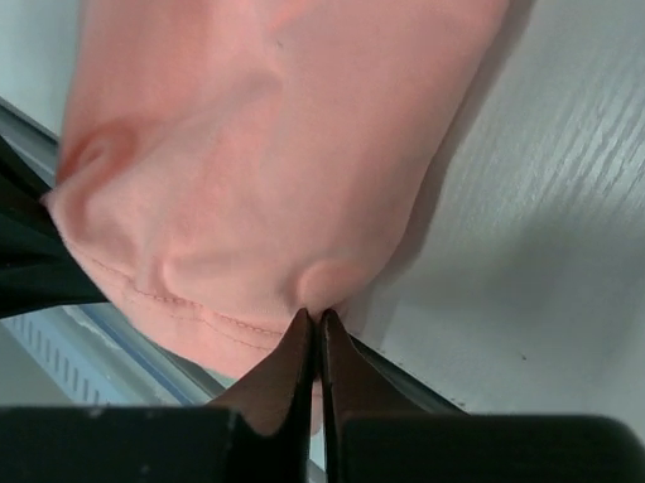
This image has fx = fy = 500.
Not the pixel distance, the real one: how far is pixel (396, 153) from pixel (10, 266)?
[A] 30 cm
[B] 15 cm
B
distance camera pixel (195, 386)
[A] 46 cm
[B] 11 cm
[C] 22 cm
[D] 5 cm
C
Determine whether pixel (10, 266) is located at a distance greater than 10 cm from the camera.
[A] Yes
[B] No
A
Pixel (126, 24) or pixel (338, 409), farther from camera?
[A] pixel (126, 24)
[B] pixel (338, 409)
A
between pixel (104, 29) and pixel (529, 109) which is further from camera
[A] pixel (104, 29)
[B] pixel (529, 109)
A
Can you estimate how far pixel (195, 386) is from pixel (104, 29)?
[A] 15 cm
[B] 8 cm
A
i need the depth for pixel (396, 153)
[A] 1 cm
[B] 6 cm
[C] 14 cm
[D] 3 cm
C
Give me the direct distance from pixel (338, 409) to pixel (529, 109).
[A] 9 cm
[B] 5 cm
A
